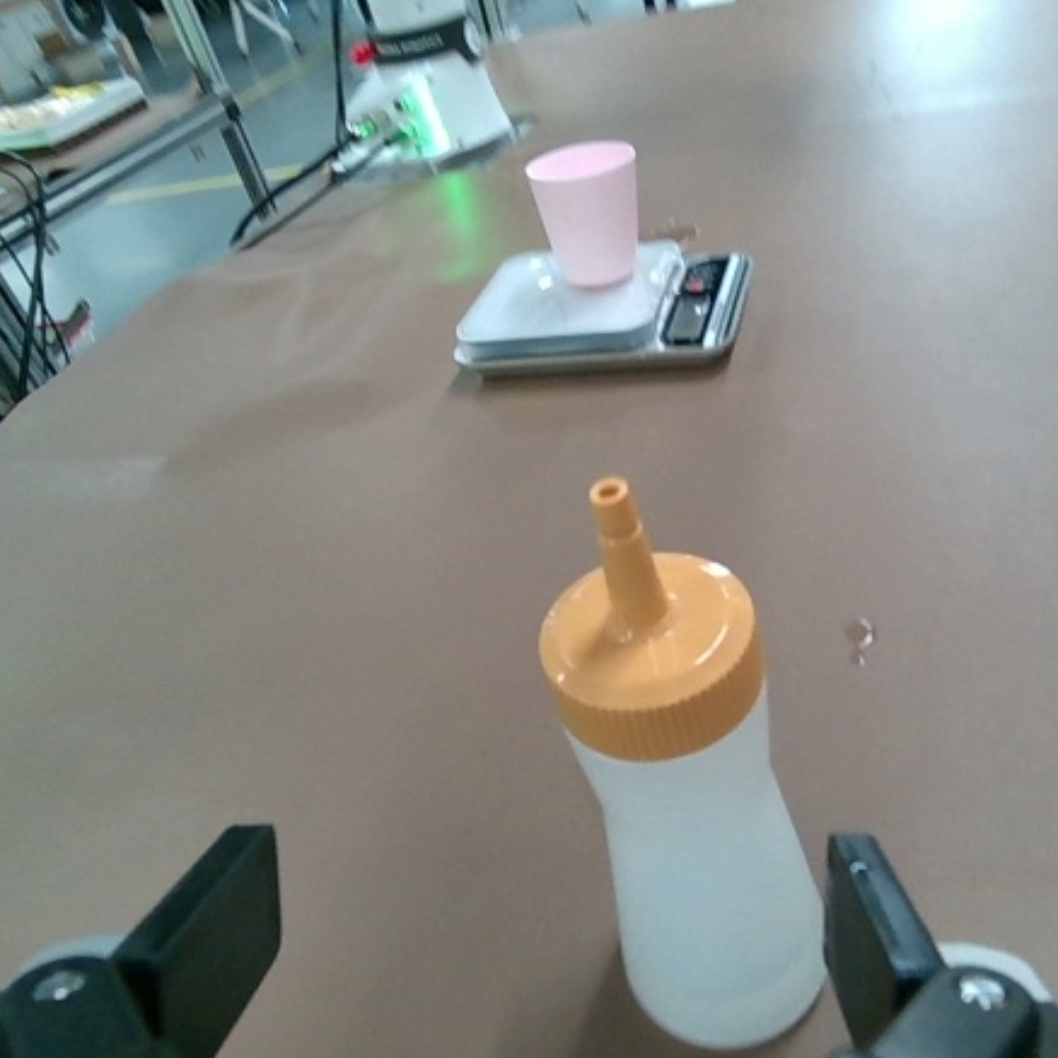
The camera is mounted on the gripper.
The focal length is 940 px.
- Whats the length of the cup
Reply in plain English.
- The length of the cup is about 105 millimetres.
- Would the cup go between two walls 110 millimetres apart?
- yes
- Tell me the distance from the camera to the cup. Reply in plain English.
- In this image, the depth of the cup is roughly 616 millimetres.
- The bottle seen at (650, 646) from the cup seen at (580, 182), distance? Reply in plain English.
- As the crow flies, the bottle seen at (650, 646) to the cup seen at (580, 182) is 473 millimetres.
